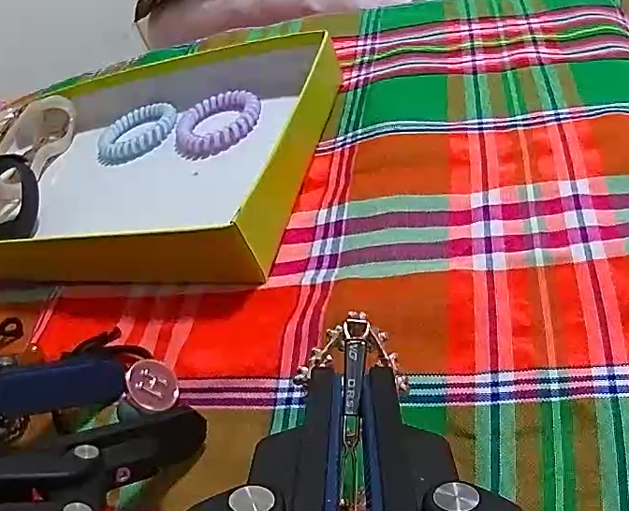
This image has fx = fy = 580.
In this image, the depth of the spot at pixel (234, 372) is roughly 20.1cm.
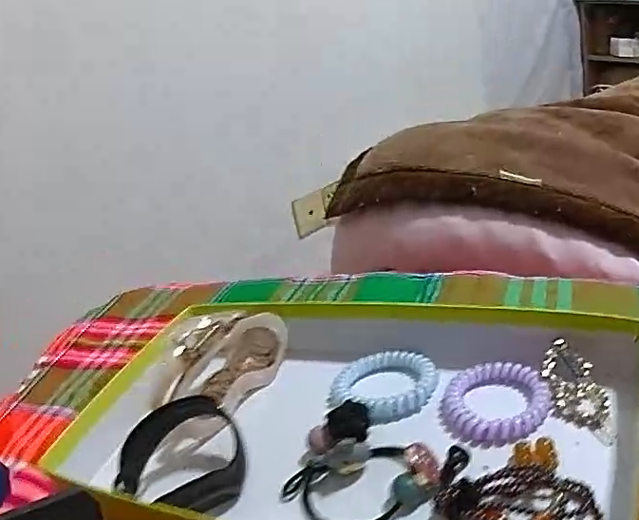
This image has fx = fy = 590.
In this image, the depth of the spot at pixel (184, 82) is roughly 110.4cm.
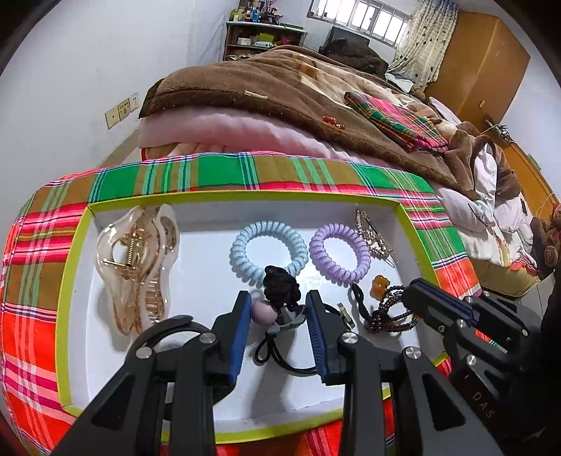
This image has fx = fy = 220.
In this image, the depth of the spot at pixel (333, 200) is roughly 17.2cm.
